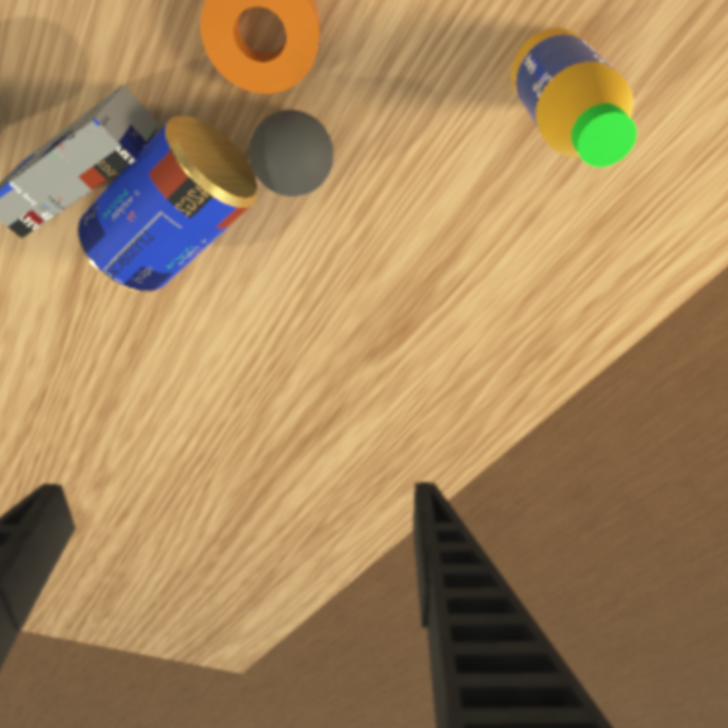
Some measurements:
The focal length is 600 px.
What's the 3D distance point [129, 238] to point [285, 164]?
Approximately 113 millimeters.
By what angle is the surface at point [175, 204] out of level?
Approximately 7°.
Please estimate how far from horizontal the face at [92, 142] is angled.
Approximately 0°.
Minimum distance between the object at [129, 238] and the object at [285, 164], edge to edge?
Approximately 5 millimeters.
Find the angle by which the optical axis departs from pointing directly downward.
Approximately 45°.
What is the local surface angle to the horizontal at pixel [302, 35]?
Approximately 0°.
